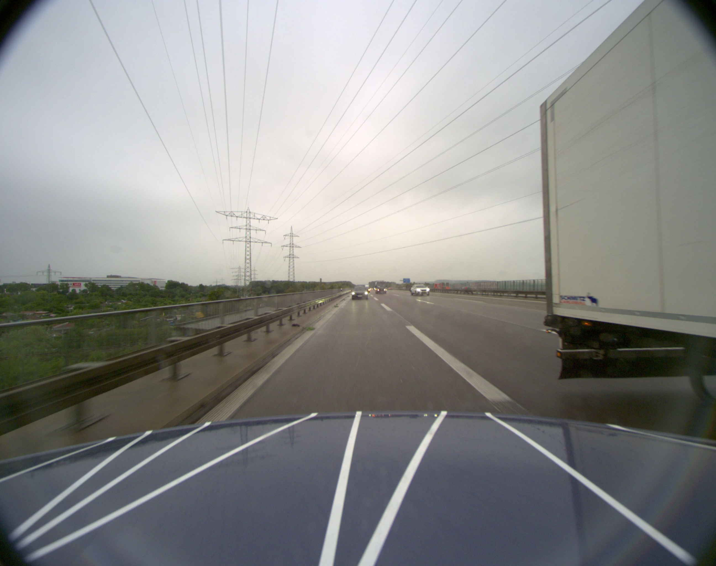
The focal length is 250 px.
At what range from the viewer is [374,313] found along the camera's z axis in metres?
15.6

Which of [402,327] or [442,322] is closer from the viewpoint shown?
[402,327]

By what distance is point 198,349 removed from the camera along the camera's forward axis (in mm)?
4040

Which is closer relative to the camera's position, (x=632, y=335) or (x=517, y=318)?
(x=632, y=335)

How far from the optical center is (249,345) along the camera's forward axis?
258 inches

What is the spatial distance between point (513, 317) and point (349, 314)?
10.8m

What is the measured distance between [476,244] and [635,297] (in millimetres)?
3005

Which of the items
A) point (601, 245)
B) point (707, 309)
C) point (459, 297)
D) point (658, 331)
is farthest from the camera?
point (459, 297)

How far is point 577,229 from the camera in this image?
2859 mm

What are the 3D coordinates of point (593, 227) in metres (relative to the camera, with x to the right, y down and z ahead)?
(2.50, -0.62, 2.68)

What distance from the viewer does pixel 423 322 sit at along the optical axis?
37.3 feet

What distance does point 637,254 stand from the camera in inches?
89.5

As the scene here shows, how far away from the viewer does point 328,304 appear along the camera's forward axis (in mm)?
20319

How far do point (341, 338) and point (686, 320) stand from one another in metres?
6.97

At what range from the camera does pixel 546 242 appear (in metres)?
3.34

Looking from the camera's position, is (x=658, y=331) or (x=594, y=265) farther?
(x=594, y=265)

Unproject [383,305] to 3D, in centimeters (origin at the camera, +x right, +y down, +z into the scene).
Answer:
(210, 169, 2207)

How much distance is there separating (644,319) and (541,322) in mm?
1250

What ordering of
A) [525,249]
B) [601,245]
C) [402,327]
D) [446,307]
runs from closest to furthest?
[601,245]
[525,249]
[402,327]
[446,307]

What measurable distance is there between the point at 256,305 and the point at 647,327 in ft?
31.0

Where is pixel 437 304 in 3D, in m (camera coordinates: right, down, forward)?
(6.41, 1.57, 20.57)

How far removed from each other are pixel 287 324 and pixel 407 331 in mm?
4852

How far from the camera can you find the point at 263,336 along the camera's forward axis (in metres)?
7.78
